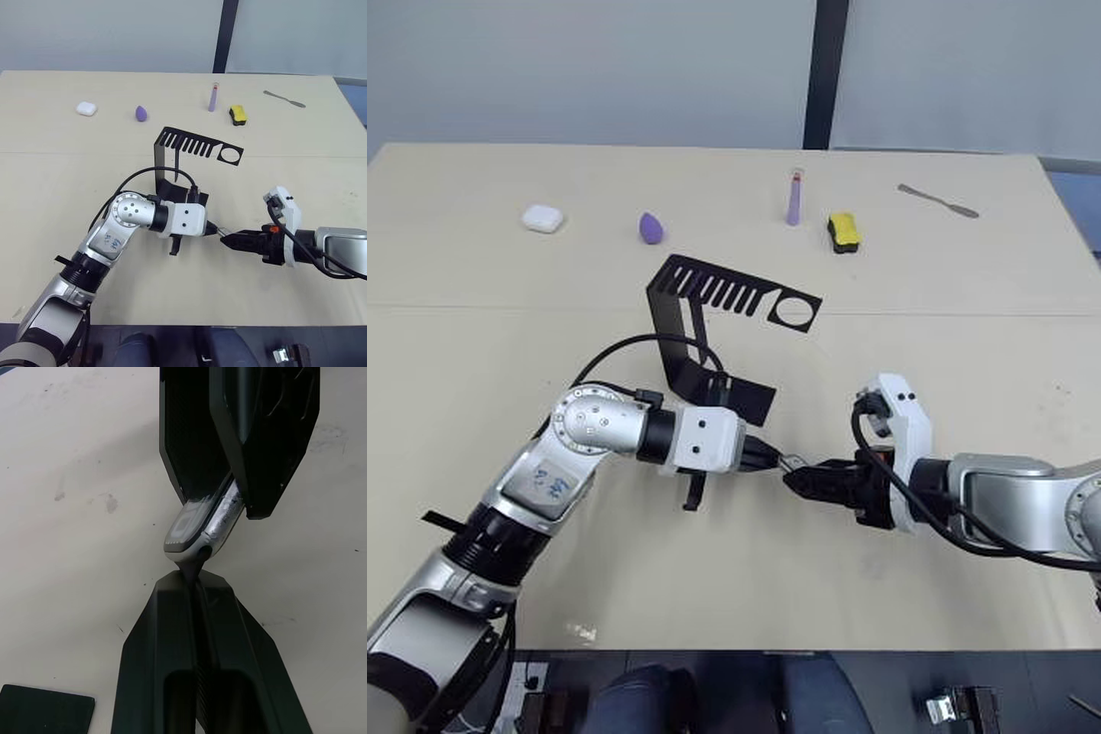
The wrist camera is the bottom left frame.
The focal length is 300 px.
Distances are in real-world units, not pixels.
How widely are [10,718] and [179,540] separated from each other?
5.12 inches

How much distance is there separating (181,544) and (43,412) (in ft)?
1.133

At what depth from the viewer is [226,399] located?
6.7 centimetres

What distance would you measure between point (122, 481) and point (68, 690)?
0.466 ft

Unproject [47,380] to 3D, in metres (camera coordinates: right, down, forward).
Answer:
(-0.186, -0.232, 0.397)

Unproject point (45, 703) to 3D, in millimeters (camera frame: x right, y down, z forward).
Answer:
(-66, 73, 139)

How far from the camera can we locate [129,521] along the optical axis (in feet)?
0.633

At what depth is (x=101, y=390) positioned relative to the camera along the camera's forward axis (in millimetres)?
324

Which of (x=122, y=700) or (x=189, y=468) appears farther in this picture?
(x=189, y=468)

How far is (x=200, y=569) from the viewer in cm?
8.7

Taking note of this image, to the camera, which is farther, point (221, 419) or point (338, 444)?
point (338, 444)

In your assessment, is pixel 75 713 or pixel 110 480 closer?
pixel 75 713

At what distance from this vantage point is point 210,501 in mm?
85

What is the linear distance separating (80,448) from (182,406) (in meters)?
0.193

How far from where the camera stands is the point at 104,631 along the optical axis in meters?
0.153

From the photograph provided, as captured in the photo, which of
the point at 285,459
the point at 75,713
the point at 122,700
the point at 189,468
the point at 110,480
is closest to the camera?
the point at 122,700

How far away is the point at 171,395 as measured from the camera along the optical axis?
0.331 ft

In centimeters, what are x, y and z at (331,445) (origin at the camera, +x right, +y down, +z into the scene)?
(8.5, -6.1, 17.8)

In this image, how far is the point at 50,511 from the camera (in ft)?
0.742

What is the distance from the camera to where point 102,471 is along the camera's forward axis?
23.4cm

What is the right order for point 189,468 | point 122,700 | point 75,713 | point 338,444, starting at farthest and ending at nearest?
point 338,444 > point 75,713 > point 189,468 > point 122,700

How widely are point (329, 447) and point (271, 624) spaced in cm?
11.3
